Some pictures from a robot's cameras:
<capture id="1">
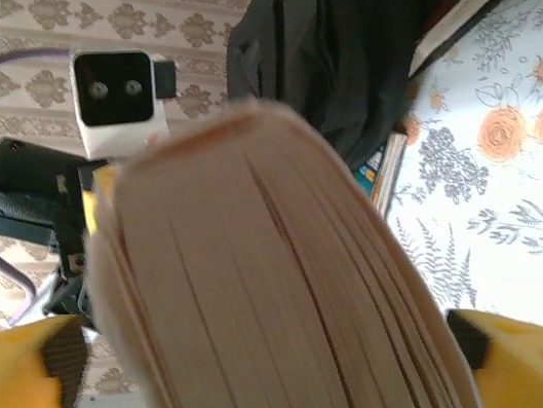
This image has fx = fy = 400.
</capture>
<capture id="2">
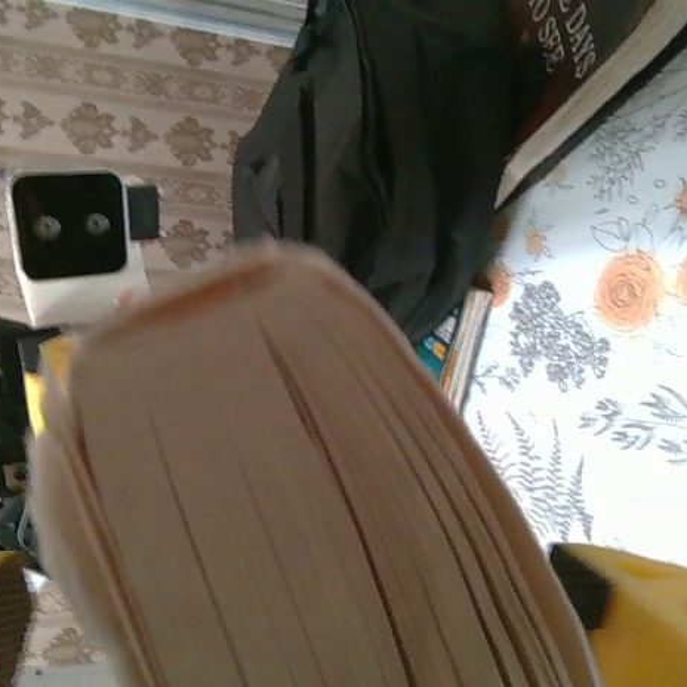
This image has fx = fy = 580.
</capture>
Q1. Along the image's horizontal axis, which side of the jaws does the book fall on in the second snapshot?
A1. right

